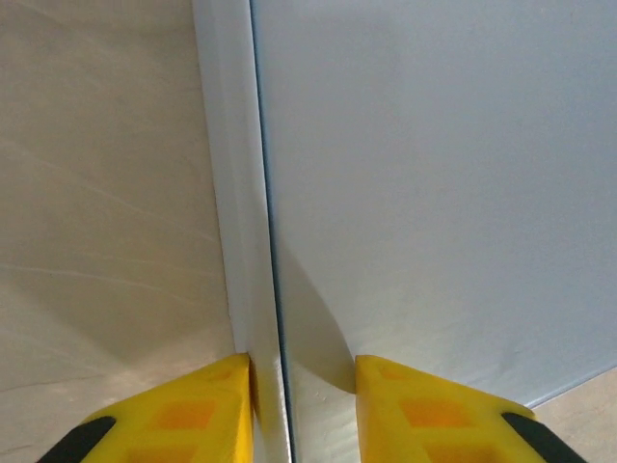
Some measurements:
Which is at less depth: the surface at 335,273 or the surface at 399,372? the surface at 399,372
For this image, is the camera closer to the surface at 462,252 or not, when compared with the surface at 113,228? no
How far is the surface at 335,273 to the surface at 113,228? around 2.3 inches
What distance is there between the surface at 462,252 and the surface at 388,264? around 1.1 inches
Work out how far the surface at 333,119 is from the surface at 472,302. around 2.9 inches
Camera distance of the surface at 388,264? around 4.4 inches
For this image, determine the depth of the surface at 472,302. around 4.9 inches
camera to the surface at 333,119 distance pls around 4.0 inches
